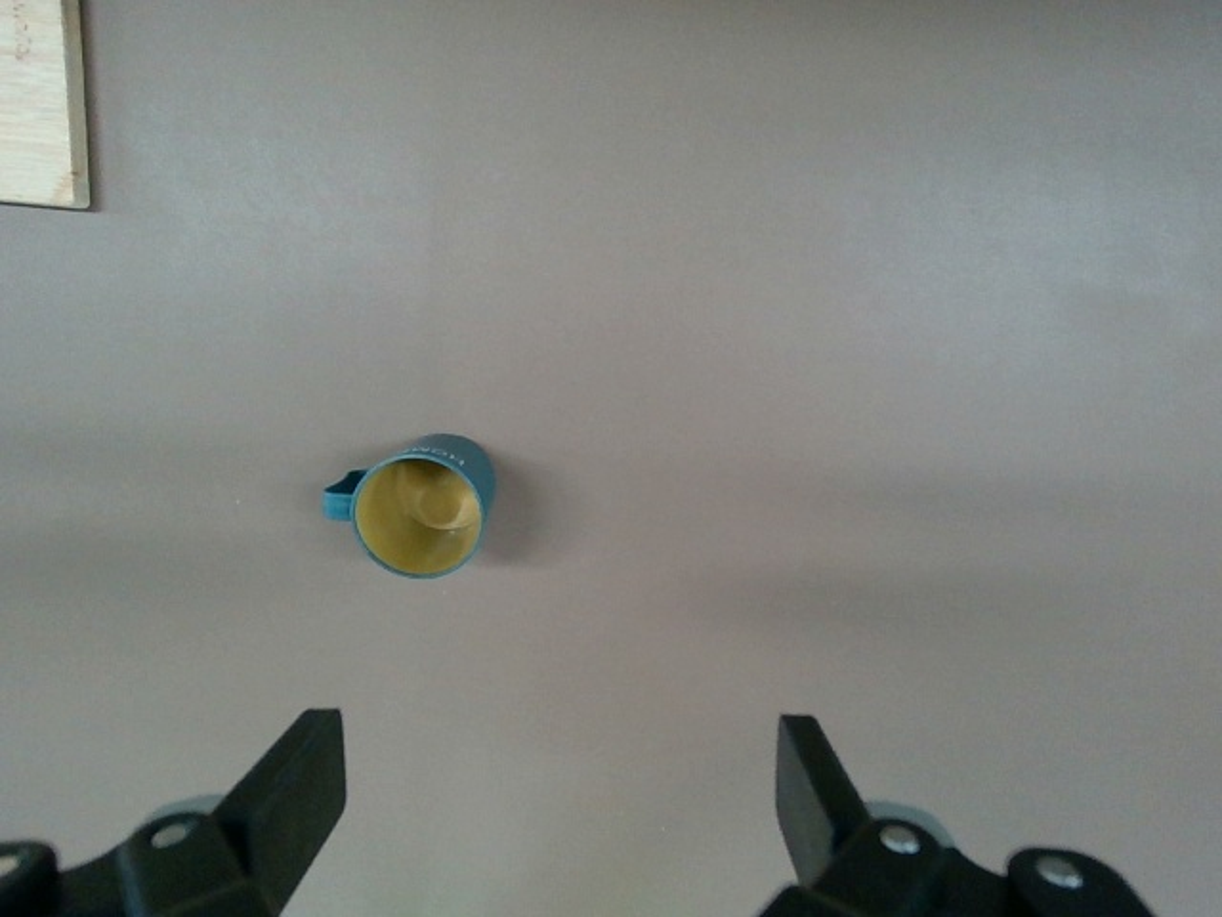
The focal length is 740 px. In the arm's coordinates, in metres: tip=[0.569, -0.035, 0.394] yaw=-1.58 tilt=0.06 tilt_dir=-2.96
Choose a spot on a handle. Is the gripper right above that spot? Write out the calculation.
Handle: at (337, 497)
Spot straight below the gripper: (589, 448)
Error right in the picture ≈ -0.163 m
Error up in the picture ≈ -0.015 m
Picture right, in the arm's axes = (cos(yaw), sin(yaw)) = (cos(-1.58), sin(-1.58)) = (-0.009, -1.000)
Picture up, in the arm's axes = (-sin(yaw), cos(yaw)) = (1.000, -0.009)
Move = error right * picture right + error up * picture up = -0.163 * (-0.009, -1.000) + (-0.015) * (1.000, -0.009) = (-0.014, 0.163) m
New position = tip + move = (0.569, -0.035) + (-0.014, 0.163) = (0.555, 0.128) m
Distance to move = sqrt((-0.014)^2 + 0.163^2) = 0.164 m
Lined up (within 0.02 m)? 0.164 >= 0.02, so no
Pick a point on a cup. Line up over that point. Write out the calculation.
Cup: at (417, 507)
Spot straight below the gripper: (589, 448)
Error right in the picture ≈ -0.132 m
Error up in the picture ≈ -0.042 m
Picture right, in the arm's axes = (cos(yaw), sin(yaw)) = (cos(-1.58), sin(-1.58)) = (-0.009, -1.000)
Picture up, in the arm's axes = (-sin(yaw), cos(yaw)) = (1.000, -0.009)
Move = error right * picture right + error up * picture up = -0.132 * (-0.009, -1.000) + (-0.042) * (1.000, -0.009) = (-0.041, 0.132) m
New position = tip + move = (0.569, -0.035) + (-0.041, 0.132) = (0.528, 0.097) m
Distance to move = sqrt((-0.041)^2 + 0.132^2) = 0.138 m
Lined up before the move (within 0.02 m)? 0.138 >= 0.02, so no
